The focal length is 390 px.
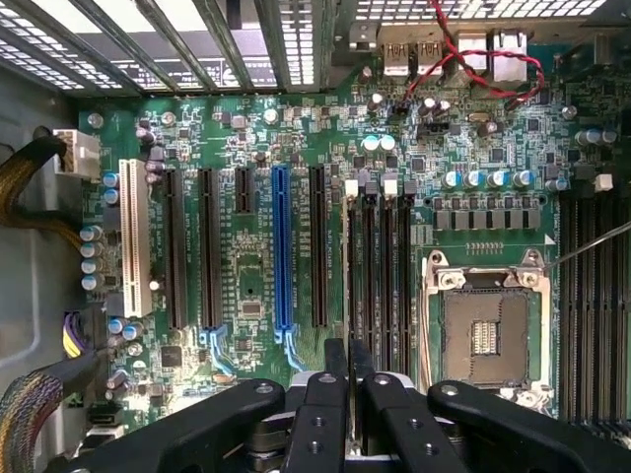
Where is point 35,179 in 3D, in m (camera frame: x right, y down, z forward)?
(-0.140, -0.031, 0.192)

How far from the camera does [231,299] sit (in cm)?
22.2

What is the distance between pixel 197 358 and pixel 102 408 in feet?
0.20

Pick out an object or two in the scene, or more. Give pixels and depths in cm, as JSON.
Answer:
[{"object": "bare CPU socket", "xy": [488, 330], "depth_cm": 22.3}, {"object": "ram", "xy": [347, 275], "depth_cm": 21.4}]

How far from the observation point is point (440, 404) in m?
0.10

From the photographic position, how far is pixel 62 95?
0.21 meters

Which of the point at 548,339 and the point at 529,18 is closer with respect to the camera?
the point at 529,18

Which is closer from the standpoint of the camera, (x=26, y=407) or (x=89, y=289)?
(x=26, y=407)

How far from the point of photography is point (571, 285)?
219mm

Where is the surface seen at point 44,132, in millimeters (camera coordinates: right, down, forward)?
(-142, -57, 201)

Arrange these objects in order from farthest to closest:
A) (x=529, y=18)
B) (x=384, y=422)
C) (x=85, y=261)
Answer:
(x=85, y=261) > (x=529, y=18) > (x=384, y=422)

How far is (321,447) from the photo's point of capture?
0.249 feet

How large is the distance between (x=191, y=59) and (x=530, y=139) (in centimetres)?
18.6

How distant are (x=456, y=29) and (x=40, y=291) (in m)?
0.24

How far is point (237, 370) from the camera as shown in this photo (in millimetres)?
223

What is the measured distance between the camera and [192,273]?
0.22m

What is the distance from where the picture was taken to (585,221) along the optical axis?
21.7cm

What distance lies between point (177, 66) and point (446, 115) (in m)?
0.15
